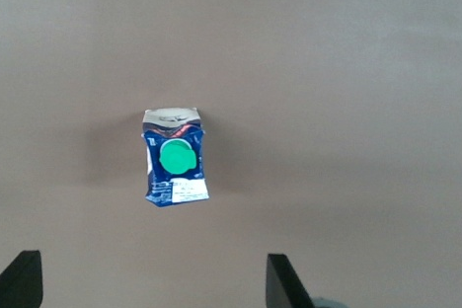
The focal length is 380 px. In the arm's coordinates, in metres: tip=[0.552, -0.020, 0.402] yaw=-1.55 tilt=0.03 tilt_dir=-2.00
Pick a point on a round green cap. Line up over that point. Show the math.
Round green cap: pixel (177, 157)
Spot straight below the gripper: (163, 156)
Gap right in the image ≈ 0.014 m
Gap up in the image ≈ -0.001 m
Image right, in the arm's axes = (cos(yaw), sin(yaw)) = (cos(-1.55), sin(-1.55)) = (0.021, -1.000)
Image up, in the arm's axes = (-sin(yaw), cos(yaw)) = (1.000, 0.021)
Move = gap right × image right + gap up × image up = 0.014 × (0.021, -1.000) + (-0.001) × (1.000, 0.021) = (-0.001, -0.014) m
New position = tip + move = (0.552, -0.020) + (-0.001, -0.014) = (0.551, -0.034) m
Distance to move = √((-0.001)² + (-0.014)²) = 0.014 m
Lined up to begin with (within 0.02 m)? 0.014 < 0.02, so yes
